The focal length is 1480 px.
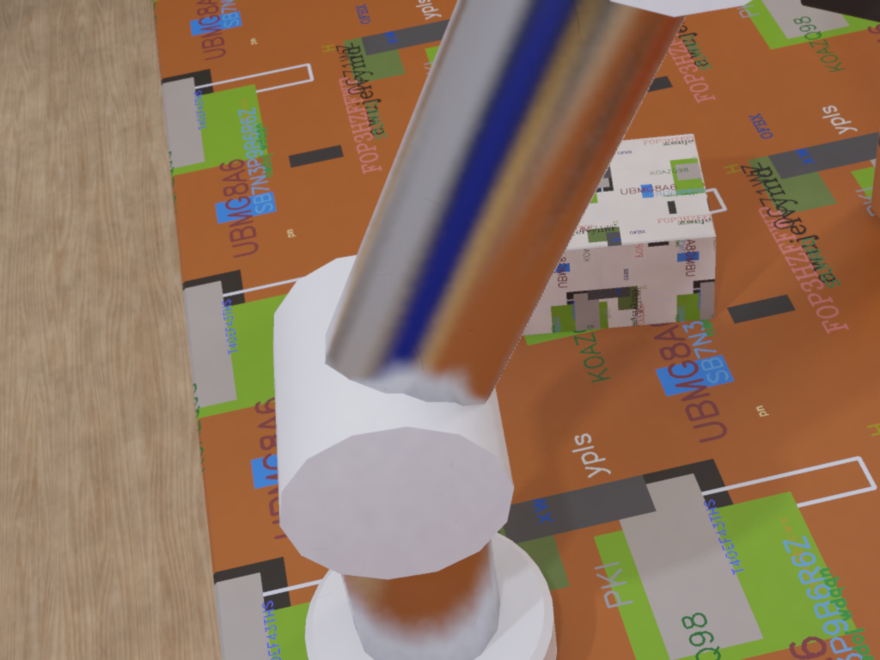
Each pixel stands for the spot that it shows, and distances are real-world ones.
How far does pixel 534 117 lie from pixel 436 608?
0.250 m

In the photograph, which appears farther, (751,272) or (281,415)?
(751,272)

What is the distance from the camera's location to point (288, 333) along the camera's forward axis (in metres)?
0.584

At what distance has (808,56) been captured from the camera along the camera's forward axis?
1.011 m

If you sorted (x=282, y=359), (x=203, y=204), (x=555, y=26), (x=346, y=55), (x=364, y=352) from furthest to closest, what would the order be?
(x=346, y=55)
(x=203, y=204)
(x=282, y=359)
(x=364, y=352)
(x=555, y=26)

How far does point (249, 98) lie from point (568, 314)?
335mm

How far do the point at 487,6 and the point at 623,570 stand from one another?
0.363 meters

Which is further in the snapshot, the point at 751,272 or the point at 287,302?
the point at 751,272

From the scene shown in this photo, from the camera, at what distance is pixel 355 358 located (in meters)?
0.534

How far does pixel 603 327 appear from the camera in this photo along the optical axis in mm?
846

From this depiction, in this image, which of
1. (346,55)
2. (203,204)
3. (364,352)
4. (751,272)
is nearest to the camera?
(364,352)

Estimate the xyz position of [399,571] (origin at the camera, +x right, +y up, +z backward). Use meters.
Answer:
(-0.016, -0.094, -0.578)

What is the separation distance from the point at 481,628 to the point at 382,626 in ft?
0.152

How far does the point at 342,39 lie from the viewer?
109.0 centimetres

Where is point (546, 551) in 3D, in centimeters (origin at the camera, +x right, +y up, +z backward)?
(5.4, -11.1, -74.1)

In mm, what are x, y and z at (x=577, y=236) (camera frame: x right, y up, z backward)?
(75, 51, -810)

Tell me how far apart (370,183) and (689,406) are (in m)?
0.282

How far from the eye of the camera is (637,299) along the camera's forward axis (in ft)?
2.727

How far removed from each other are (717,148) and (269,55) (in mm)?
342

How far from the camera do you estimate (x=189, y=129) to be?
1032mm

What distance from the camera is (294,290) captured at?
594 mm

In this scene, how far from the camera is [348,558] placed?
0.568m

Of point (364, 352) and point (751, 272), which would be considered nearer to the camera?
point (364, 352)
